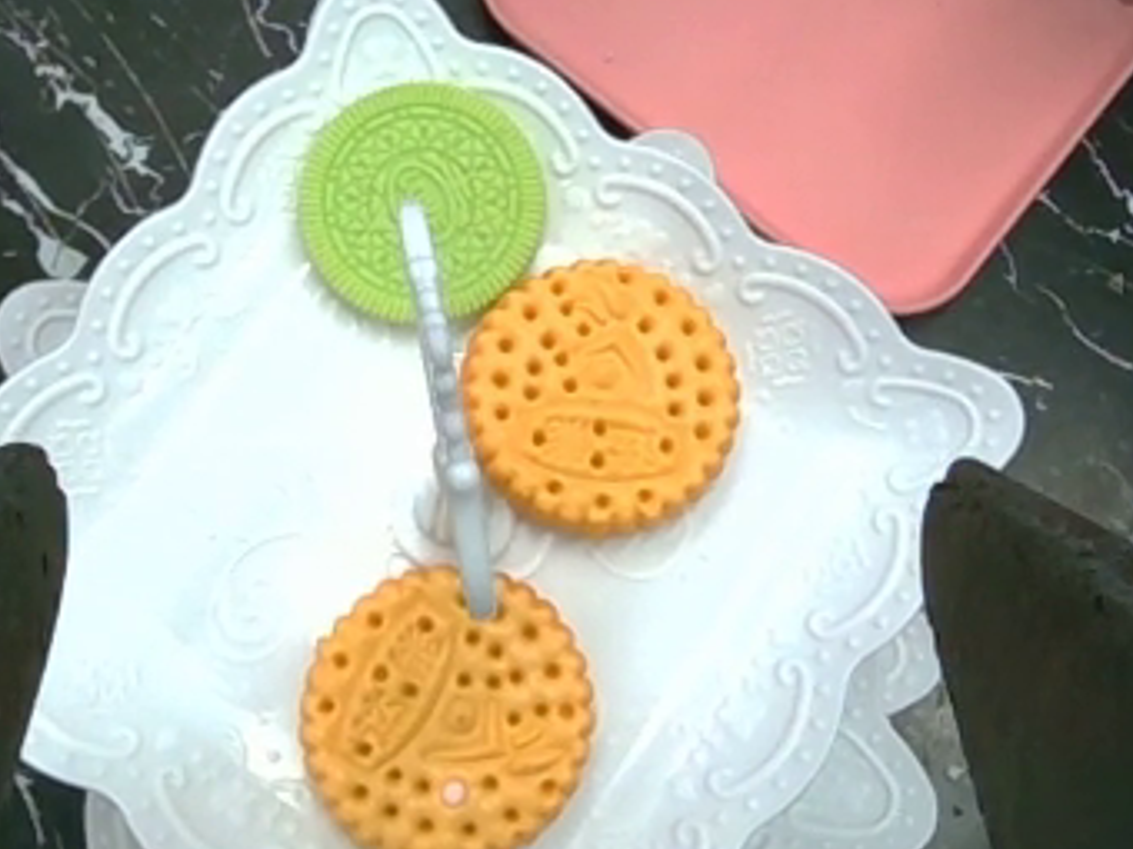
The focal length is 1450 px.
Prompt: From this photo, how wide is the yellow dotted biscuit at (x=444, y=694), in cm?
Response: In reality, the yellow dotted biscuit at (x=444, y=694) is 4.8 centimeters wide.

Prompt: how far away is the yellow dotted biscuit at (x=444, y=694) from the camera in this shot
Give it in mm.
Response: The yellow dotted biscuit at (x=444, y=694) lies at roughly 233 millimeters from the camera.

